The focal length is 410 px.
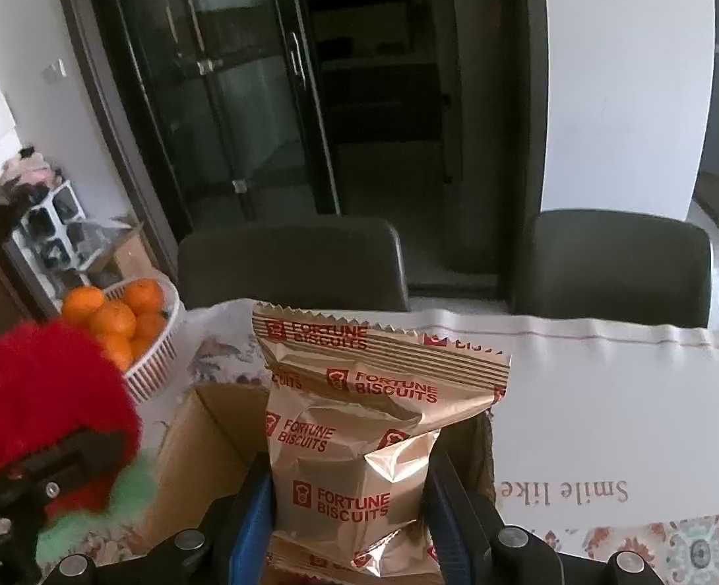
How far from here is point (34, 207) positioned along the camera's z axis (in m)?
1.275

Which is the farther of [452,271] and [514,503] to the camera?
[452,271]

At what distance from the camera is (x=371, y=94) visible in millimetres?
2801

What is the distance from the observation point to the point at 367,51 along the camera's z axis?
106.82 inches

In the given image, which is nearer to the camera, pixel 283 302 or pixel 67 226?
pixel 283 302

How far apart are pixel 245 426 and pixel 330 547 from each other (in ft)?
0.867

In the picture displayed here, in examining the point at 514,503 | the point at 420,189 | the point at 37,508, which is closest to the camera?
the point at 37,508

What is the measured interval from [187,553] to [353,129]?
3214 millimetres

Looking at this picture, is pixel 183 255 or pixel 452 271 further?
pixel 452 271

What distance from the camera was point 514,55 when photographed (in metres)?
1.144

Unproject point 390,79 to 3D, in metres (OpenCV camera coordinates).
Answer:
(0.230, -1.584, 2.713)

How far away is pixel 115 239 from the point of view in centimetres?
149.0

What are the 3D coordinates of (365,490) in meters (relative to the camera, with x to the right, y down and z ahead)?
(0.001, 0.044, 0.084)

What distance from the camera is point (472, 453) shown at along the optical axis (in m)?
0.279

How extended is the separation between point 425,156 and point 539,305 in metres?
2.533

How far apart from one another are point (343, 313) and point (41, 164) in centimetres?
170.5

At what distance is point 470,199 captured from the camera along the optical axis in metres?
1.558

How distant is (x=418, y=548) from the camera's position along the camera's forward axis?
0.305ft

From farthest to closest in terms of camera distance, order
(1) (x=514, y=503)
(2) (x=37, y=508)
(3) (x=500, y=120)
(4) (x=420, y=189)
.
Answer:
(4) (x=420, y=189) > (3) (x=500, y=120) > (1) (x=514, y=503) > (2) (x=37, y=508)

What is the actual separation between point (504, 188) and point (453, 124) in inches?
12.31

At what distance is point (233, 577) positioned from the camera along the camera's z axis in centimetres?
5.9

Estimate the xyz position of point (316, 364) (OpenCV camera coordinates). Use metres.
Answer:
(-0.011, 0.018, 0.102)

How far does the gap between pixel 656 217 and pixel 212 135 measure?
144.7 centimetres
